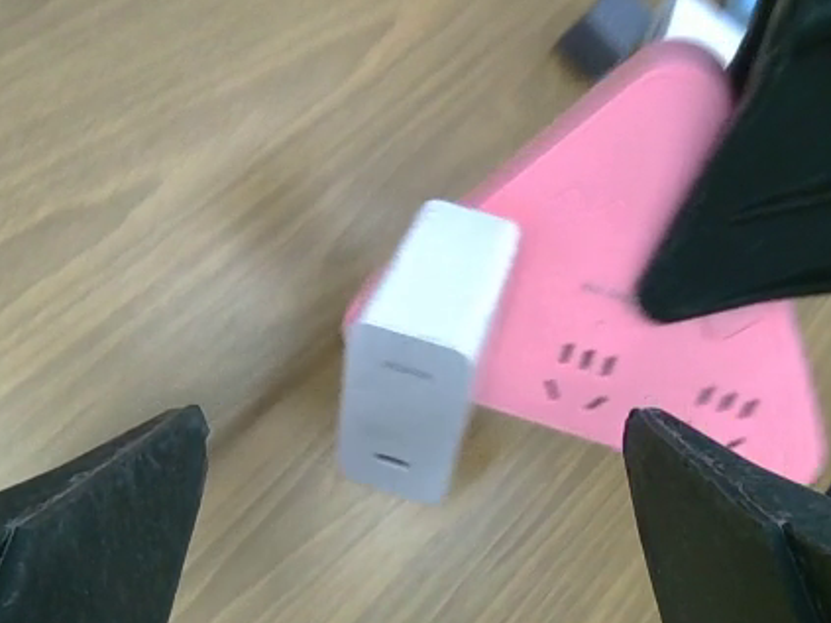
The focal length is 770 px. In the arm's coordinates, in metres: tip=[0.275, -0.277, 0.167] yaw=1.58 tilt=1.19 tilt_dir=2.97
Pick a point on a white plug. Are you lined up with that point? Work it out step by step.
White plug: pixel (415, 340)
Where the gripper would land if it went straight down: (340, 450)
Offset right in the picture ≈ 0.002 m
Offset up in the picture ≈ 0.018 m
Picture right, in the arm's axes = (cos(yaw), sin(yaw)) = (cos(1.58), sin(1.58)) = (-0.009, 1.000)
Picture up, in the arm's axes = (-sin(yaw), cos(yaw)) = (-1.000, -0.009)
Move = offset right × picture right + offset up × picture up = 0.002 × (-0.009, 1.000) + 0.018 × (-1.000, -0.009) = (-0.018, 0.002) m
New position = tip + move = (0.275, -0.277) + (-0.018, 0.002) = (0.257, -0.275) m
Length of the move = √((-0.018)² + 0.002²) = 0.018 m
Lined up (within 0.02 m)? 0.018 < 0.02, so yes
